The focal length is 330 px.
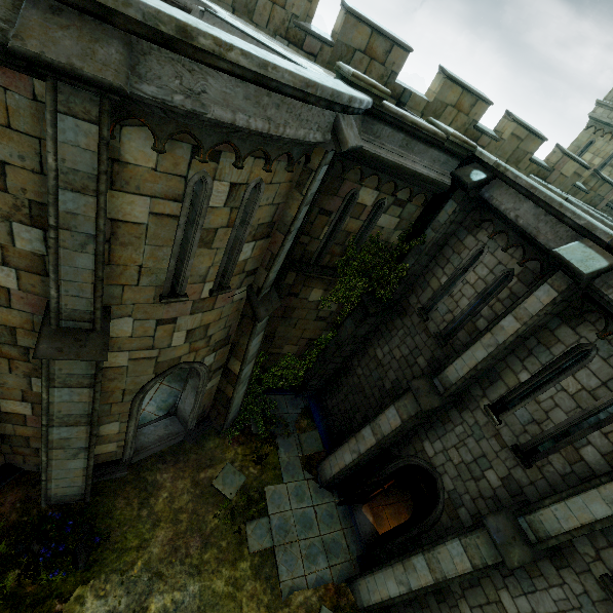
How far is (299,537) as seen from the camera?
996 centimetres

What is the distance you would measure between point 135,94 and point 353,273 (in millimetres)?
7703

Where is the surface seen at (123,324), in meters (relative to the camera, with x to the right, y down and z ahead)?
(-3.48, 0.34, 6.24)

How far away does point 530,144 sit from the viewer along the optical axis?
13245 mm

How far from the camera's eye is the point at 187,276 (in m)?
6.05

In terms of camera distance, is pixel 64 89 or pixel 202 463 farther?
pixel 202 463

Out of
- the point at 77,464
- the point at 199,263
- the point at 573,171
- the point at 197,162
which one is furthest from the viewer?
the point at 573,171

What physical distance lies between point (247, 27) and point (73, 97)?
7124 millimetres

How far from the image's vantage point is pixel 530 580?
22.0ft

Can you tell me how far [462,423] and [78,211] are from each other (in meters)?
9.04

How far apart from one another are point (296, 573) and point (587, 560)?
6.88 meters

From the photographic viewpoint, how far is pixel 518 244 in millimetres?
7568

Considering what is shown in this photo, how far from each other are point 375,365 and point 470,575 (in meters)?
5.66

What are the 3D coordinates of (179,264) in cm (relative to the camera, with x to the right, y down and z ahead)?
(-235, -79, 603)

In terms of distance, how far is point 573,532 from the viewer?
583 cm

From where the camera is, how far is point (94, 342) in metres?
5.68

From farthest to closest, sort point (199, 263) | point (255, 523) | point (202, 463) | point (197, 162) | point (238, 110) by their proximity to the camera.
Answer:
point (202, 463), point (255, 523), point (199, 263), point (197, 162), point (238, 110)

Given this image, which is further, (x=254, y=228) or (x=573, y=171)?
(x=573, y=171)

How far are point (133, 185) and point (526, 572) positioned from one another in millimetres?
10065

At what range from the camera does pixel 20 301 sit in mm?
5376

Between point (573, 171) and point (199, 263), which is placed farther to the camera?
point (573, 171)

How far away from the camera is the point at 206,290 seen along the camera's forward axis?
671cm

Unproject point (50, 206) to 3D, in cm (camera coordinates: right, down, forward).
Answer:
(-319, -125, 406)
